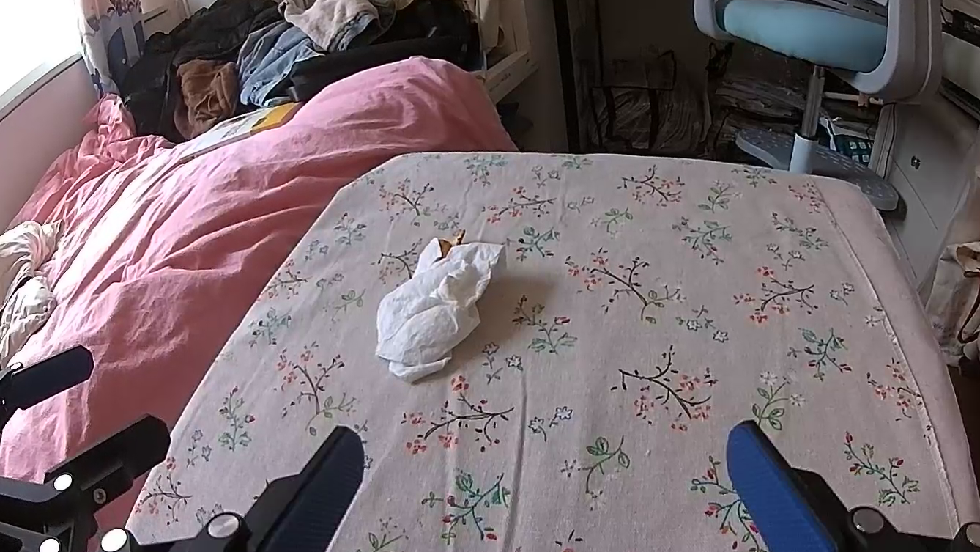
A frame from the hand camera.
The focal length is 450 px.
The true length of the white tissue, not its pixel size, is 10.0 centimetres.
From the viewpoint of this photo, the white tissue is 26.5 centimetres away.
